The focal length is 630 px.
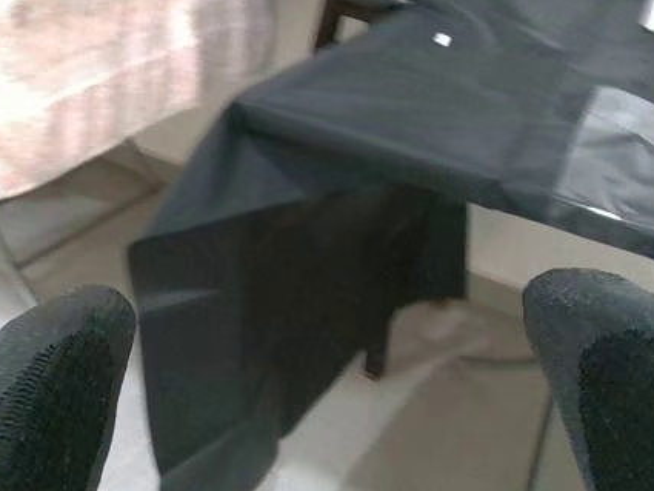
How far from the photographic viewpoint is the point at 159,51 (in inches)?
32.17

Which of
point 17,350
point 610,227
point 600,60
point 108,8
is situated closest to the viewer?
point 17,350

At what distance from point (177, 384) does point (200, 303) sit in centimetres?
8.5

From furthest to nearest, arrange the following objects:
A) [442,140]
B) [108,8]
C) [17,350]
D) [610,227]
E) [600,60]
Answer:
[108,8] > [600,60] > [442,140] > [610,227] > [17,350]

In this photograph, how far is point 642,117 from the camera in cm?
44.5

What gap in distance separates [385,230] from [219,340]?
343 millimetres

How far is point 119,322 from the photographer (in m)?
0.09

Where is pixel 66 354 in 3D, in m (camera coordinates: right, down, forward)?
(-0.032, 0.013, 0.075)

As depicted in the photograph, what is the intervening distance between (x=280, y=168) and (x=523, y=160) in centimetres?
15.1

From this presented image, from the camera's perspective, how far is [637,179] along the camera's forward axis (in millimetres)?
355

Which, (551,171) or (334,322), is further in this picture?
(334,322)

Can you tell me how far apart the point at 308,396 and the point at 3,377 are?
0.73 metres

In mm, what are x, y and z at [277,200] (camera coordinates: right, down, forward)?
(-33, -31, 422)

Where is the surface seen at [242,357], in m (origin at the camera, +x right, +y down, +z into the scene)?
(-0.076, 0.100, 0.559)

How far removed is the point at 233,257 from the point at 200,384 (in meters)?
0.14

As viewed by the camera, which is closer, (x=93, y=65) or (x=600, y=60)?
(x=600, y=60)

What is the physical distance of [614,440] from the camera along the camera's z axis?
0.261ft

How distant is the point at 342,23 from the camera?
3.032ft

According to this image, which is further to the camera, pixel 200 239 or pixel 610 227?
pixel 200 239

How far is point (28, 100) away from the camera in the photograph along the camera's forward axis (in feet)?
2.20

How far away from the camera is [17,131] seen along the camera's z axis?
0.66 m

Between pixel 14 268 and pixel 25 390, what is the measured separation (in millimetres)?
1114

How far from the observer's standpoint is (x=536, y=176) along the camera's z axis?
35.2cm
